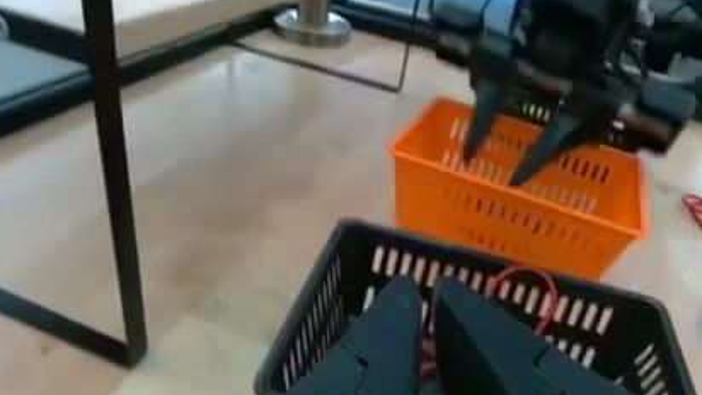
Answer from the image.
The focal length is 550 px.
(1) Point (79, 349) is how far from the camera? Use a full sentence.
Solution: Point (79, 349) sits 254 millimetres from the camera.
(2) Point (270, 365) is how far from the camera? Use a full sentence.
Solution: Point (270, 365) sits 192 millimetres from the camera.
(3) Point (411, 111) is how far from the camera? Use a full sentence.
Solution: Point (411, 111) sits 541 millimetres from the camera.
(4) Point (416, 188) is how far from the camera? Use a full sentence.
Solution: Point (416, 188) sits 336 millimetres from the camera.
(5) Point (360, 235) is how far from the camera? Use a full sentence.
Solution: Point (360, 235) sits 270 millimetres from the camera.
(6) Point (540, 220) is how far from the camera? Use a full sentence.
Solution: Point (540, 220) sits 308 millimetres from the camera.
